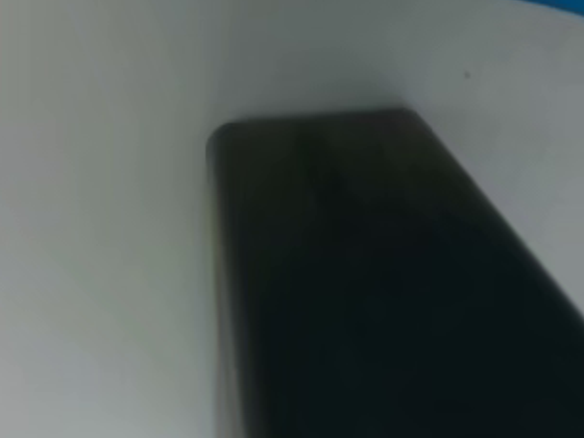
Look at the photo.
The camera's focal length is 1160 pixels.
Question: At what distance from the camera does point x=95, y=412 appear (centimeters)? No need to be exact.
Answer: 19 centimeters

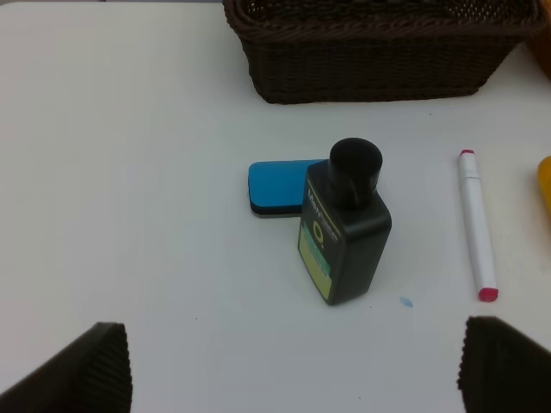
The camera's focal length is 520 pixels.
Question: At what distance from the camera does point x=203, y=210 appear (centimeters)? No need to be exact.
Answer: 45 centimeters

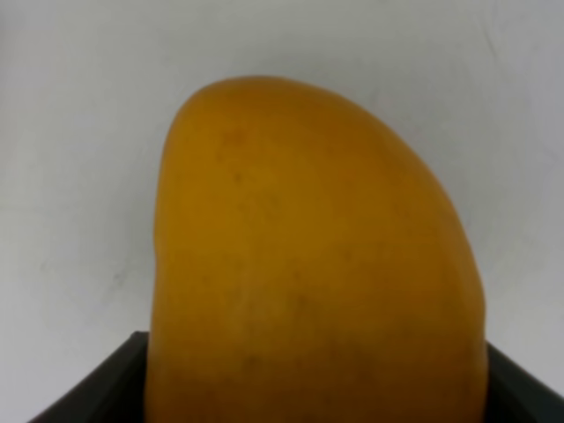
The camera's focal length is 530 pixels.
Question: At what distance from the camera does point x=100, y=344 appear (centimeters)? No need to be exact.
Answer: 16 centimeters

